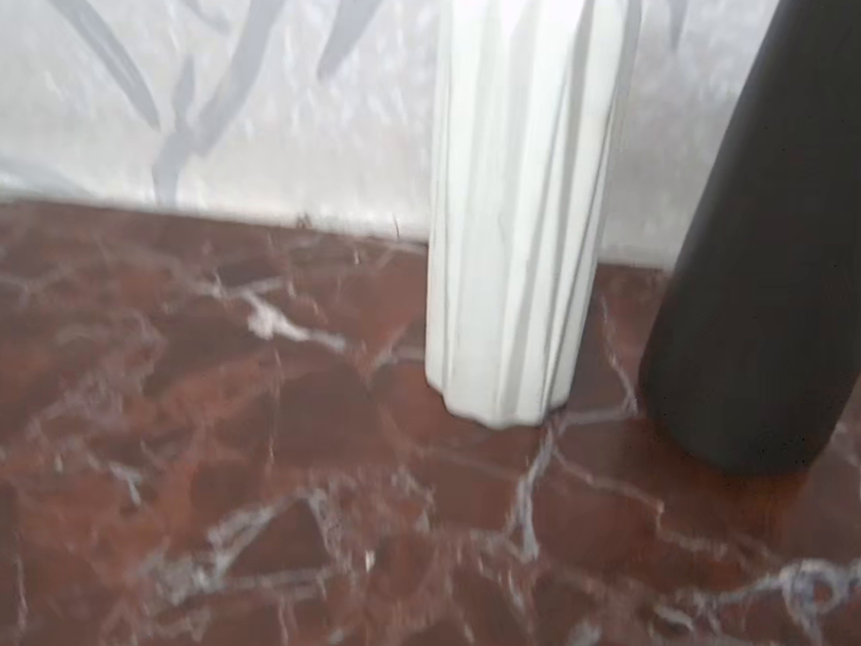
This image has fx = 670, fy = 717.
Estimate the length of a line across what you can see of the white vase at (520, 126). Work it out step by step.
Real size: about 7.2 cm
Edges: (434, 117), (609, 137)
Size in pixels = sqrt((609 - 434)^2 + (137 - 117)^2) = 176 px
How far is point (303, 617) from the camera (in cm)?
27.3
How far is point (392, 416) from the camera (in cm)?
35.7
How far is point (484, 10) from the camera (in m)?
0.246
